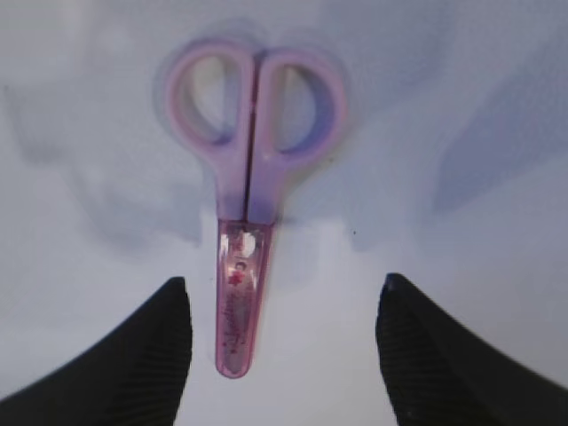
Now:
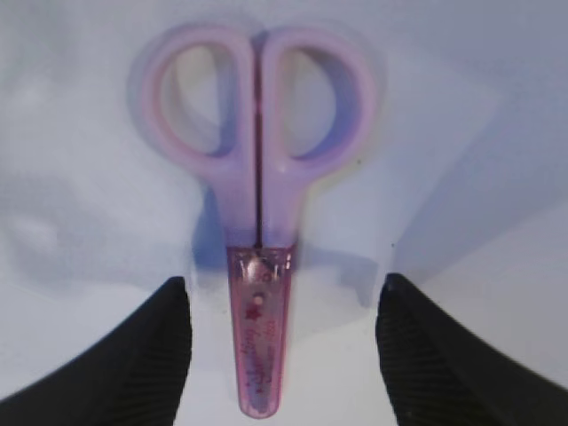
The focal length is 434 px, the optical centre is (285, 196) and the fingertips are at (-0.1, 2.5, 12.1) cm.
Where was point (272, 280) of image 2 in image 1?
[253, 252]
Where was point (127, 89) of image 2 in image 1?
[153, 86]
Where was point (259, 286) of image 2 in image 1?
[242, 256]
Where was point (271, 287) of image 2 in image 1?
[251, 257]
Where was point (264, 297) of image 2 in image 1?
[245, 266]
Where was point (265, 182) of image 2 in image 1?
[254, 167]
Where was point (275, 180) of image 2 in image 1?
[262, 167]
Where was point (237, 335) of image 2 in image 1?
[219, 298]
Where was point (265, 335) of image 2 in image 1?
[243, 299]
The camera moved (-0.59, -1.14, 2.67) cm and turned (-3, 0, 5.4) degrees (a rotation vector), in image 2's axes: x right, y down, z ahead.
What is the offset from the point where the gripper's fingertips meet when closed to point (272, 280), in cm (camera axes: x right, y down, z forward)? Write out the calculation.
Same point in image 1: (253, 252)
Lens distortion: small
Corrected for the turn = (253, 252) rotated by (3, 0, -5.4) degrees = (257, 232)
Disparity in y = 232 - 280 = -48 px
Pixels from centre = 232 - 196 = 36 px
Depth = (focal length * move down - pixels from centre * move ahead) / disparity = (434 * (-1.14) - 36 * 2.67) / (-48) = (-494.76 - 96.12) / (-48) = -590.88 / (-48) = 12.3 cm
Right of the camera = (x - centre x) * depth / focal length = (272 - 285) * 12.3 / 434 = -0.4 cm
Down from the camera = (y - centre y) * depth / focal length = (280 - 196) * 12.3 / 434 = 2.4 cm
From the fingertips = (right, down, depth) - fingertips = (-0.4, 2.4, 12.3) - (-0.1, 2.5, 12.1) = (-0.3, -0.1, 0.2) cm
Between the fingers? yes
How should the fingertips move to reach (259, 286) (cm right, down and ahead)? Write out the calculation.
Same point in image 1: (242, 256)
Lens distortion: small
Corrected for the turn = (242, 256) rotated by (3, 0, -5.4) degrees = (247, 237)
Disparity in y = 237 - 286 = -49 px
Pixels from centre = 237 - 196 = 41 px
Depth = (focal length * move down - pixels from centre * move ahead) / disparity = (434 * (-1.14) - 41 * 2.67) / (-49) = (-494.76 - 109.47) / (-49) = -604.23 / (-49) = 12.3 cm
Right of the camera = (x - centre x) * depth / focal length = (259 - 285) * 12.3 / 434 = -0.7 cm
Down from the camera = (y - centre y) * depth / focal length = (286 - 196) * 12.3 / 434 = 2.6 cm
From the fingertips = (right, down, depth) - fingertips = (-0.7, 2.6, 12.3) - (-0.1, 2.5, 12.1) = (-0.6, 0.1, 0.2) cm
Between the fingers? yes
